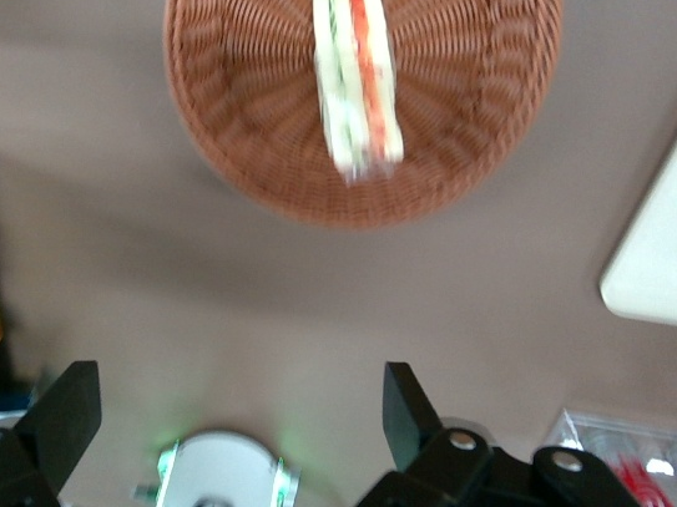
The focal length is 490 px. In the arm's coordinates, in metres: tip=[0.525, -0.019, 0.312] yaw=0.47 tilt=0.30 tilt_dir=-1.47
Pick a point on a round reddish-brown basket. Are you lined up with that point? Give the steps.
Round reddish-brown basket: pixel (241, 72)
Where the gripper would land: (303, 126)
Gap right in the picture ~ -0.056 m
Gap up in the picture ~ 0.047 m
Picture right, in the arm's axes = (cos(yaw), sin(yaw)) = (cos(0.47), sin(0.47)) = (0.892, 0.453)
Picture up, in the arm's axes = (-sin(yaw), cos(yaw)) = (-0.453, 0.892)
Move = gap right * picture right + gap up * picture up = -0.056 * (0.892, 0.453) + 0.047 * (-0.453, 0.892) = (-0.071, 0.017) m
Target = tip + move = (0.525, -0.019) + (-0.071, 0.017) = (0.454, -0.002) m
Distance to move = sqrt((-0.071)**2 + 0.017**2) = 0.073 m
Lined up (within 0.02 m)? 0.073 >= 0.02, so no
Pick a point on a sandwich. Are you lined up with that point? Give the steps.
Sandwich: pixel (355, 72)
Where the gripper would land: (303, 126)
Gap right in the picture ~ 0.041 m
Gap up in the picture ~ 0.060 m
Picture right, in the arm's axes = (cos(yaw), sin(yaw)) = (cos(0.47), sin(0.47)) = (0.892, 0.453)
Picture up, in the arm's axes = (-sin(yaw), cos(yaw)) = (-0.453, 0.892)
Move = gap right * picture right + gap up * picture up = 0.041 * (0.892, 0.453) + 0.060 * (-0.453, 0.892) = (0.009, 0.072) m
Target = tip + move = (0.525, -0.019) + (0.009, 0.072) = (0.534, 0.053) m
Distance to move = sqrt(0.009**2 + 0.072**2) = 0.073 m
Lined up (within 0.02 m)? 0.073 >= 0.02, so no
